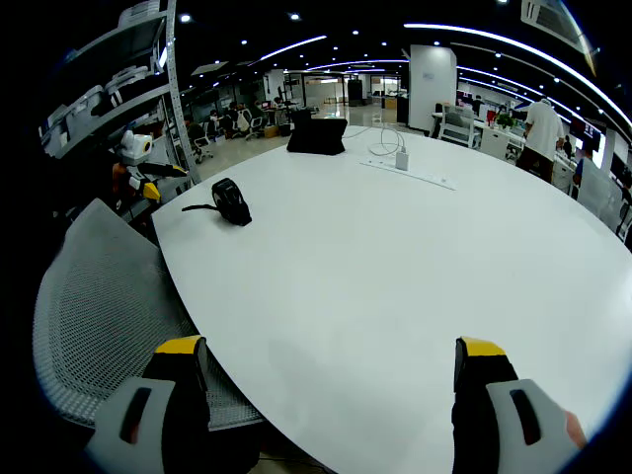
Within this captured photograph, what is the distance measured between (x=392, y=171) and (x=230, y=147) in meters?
4.687

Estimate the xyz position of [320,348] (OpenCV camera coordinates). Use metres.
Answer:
(-0.004, 0.116, 0.210)

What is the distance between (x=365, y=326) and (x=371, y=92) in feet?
22.862

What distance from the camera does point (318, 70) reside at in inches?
193.52

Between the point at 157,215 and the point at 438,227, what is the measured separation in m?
0.757

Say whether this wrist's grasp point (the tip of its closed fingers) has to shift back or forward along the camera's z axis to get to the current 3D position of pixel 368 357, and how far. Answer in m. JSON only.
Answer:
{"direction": "forward", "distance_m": 0.071}

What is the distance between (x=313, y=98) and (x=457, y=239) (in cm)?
632.2

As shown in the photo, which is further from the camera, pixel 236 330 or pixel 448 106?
pixel 448 106

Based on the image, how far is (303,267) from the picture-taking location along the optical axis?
30.5 centimetres

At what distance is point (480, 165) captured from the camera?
0.620 m

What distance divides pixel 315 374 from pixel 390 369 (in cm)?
7.8

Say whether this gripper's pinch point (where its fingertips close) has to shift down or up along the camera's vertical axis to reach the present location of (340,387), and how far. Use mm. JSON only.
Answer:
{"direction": "down", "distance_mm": 84}

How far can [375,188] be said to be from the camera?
47.7 cm

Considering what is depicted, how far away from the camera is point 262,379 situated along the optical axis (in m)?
0.183

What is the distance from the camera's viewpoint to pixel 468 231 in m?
0.336

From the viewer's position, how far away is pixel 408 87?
13.660 feet

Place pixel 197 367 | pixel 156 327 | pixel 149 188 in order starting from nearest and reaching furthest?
1. pixel 197 367
2. pixel 156 327
3. pixel 149 188

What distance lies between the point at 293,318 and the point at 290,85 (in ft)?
21.838

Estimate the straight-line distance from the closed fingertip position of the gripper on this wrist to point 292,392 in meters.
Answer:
0.108

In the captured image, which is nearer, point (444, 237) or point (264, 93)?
point (444, 237)

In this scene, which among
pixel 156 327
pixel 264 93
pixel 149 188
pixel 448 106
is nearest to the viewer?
pixel 156 327

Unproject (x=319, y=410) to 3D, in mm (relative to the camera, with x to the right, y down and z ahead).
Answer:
(-5, 163, 156)

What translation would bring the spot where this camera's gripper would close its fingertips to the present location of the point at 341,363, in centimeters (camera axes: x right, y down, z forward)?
(1.4, 6.6, 6.9)

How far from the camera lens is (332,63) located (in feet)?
15.544

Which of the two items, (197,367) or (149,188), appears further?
(149,188)

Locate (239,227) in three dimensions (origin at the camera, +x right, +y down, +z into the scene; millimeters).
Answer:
(-170, -30, 397)

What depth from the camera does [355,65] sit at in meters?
4.720
